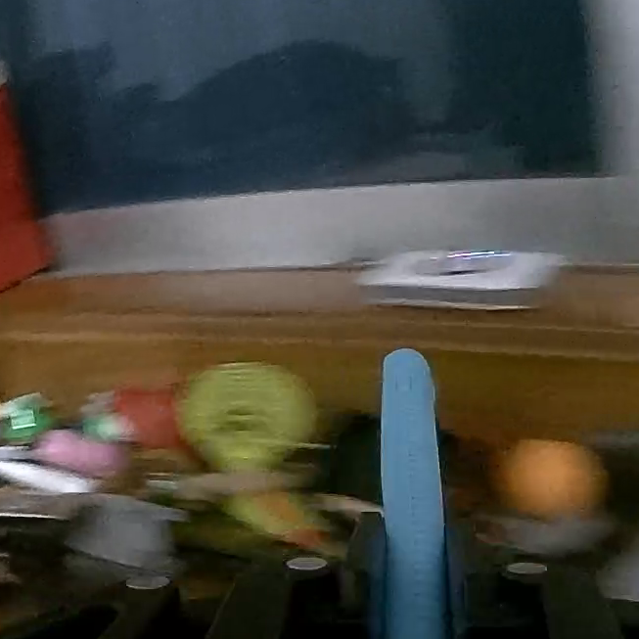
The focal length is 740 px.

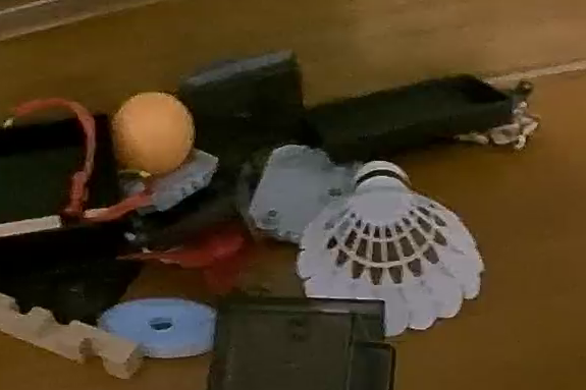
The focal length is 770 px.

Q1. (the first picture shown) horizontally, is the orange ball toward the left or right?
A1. right

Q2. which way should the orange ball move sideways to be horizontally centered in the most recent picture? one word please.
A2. right

